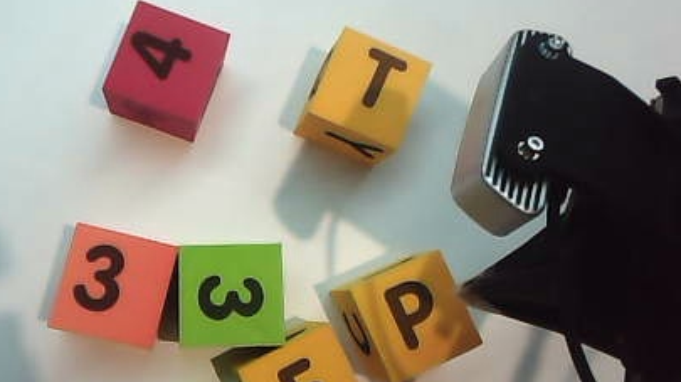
To place the red-orange block located at [116, 276] at the green block located at [229, 281], which direction across the image would it travel, left or right?
Right
Is the width of the green block located at [229, 281] small enough for fingers that open to 3 cm?
No
Is the red-orange block located at [116, 276] too wide for gripper fingers that max out at 10 cm?
No
